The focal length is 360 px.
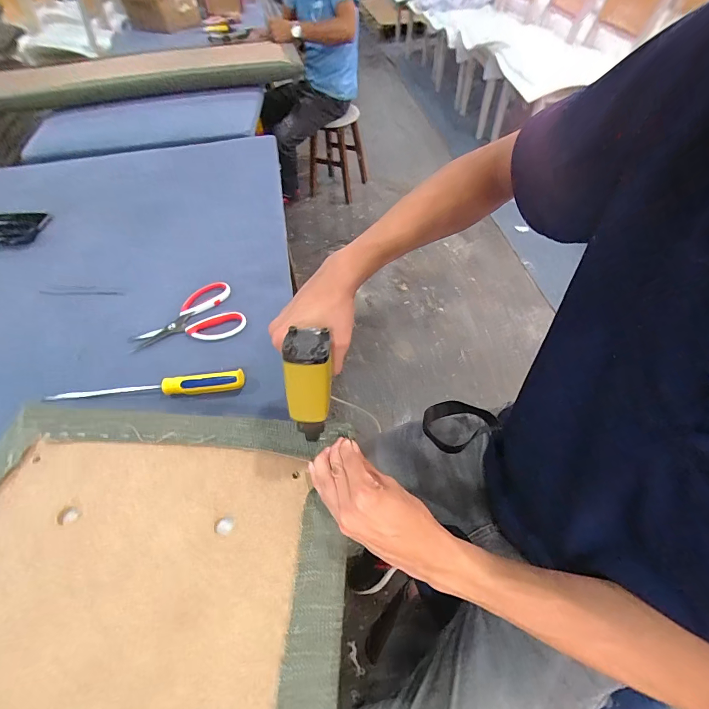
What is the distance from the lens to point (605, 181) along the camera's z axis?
0.889 ft

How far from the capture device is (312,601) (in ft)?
1.042

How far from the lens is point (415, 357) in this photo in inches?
57.01

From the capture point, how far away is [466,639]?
41.3 cm

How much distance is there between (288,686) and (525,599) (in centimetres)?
20.5

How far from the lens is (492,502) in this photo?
518 millimetres

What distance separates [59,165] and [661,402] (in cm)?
129.5

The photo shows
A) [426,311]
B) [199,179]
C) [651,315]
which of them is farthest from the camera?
[426,311]

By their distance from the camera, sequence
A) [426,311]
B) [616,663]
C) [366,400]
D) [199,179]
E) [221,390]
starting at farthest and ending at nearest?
[426,311], [366,400], [199,179], [221,390], [616,663]

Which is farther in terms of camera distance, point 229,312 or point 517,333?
point 517,333

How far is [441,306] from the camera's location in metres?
1.616

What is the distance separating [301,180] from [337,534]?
2.351 meters

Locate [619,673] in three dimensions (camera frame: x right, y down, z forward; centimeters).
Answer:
(20.3, 24.4, 26.7)

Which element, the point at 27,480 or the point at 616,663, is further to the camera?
the point at 27,480

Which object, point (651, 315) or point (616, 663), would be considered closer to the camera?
point (651, 315)

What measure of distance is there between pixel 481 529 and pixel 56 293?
2.710ft

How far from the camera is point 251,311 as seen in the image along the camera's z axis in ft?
2.009

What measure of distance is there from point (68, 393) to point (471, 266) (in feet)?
5.091

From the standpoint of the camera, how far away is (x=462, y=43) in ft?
6.434

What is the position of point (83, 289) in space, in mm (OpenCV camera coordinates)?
(-503, -120, 666)

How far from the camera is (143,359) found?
0.555 metres

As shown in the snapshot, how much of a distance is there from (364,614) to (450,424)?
71.3 centimetres

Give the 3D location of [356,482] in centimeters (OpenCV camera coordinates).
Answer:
(0.2, 11.9, 32.7)
